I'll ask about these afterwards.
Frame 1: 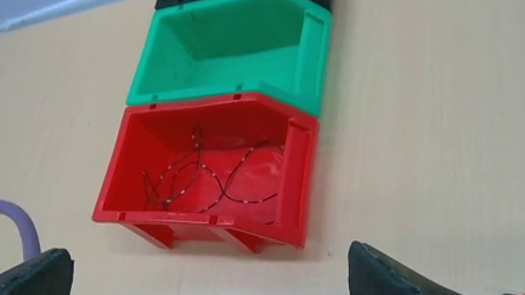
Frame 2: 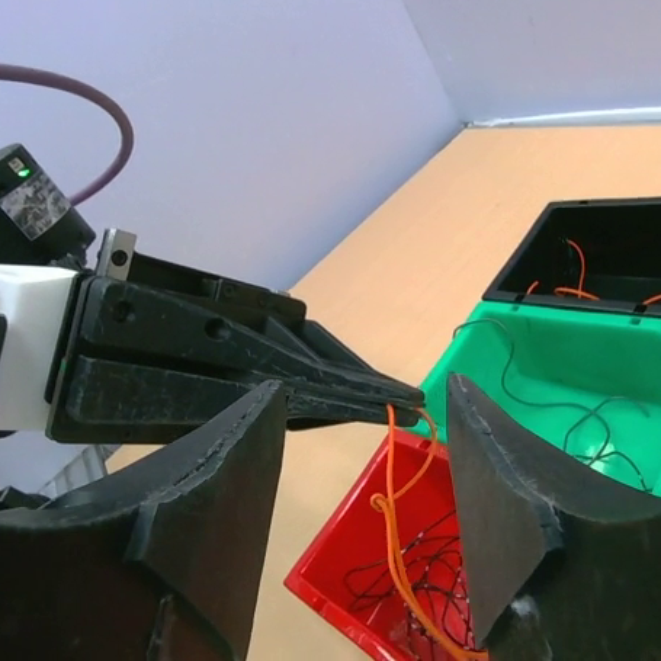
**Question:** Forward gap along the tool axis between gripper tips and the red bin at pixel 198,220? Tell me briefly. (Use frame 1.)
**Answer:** Approximately 5.7 inches.

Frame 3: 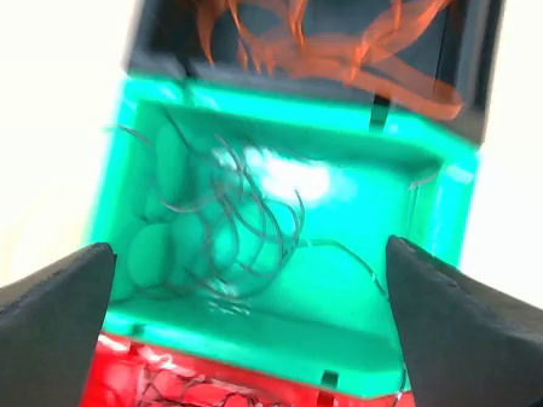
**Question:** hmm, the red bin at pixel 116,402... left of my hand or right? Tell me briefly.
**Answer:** Left!

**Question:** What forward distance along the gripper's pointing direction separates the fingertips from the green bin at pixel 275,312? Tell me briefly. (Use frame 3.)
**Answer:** 1.8 inches or so.

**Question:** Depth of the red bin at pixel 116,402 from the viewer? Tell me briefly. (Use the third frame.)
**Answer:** Looks like 10.7 inches.

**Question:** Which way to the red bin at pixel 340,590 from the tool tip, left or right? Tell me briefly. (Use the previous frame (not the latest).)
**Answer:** Confirmed: left.

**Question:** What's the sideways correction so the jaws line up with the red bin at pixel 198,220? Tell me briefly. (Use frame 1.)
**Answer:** Close to 0.6 inches left.

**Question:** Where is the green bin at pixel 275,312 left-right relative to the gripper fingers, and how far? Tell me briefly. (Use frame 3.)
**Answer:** 0.5 inches right, roughly.

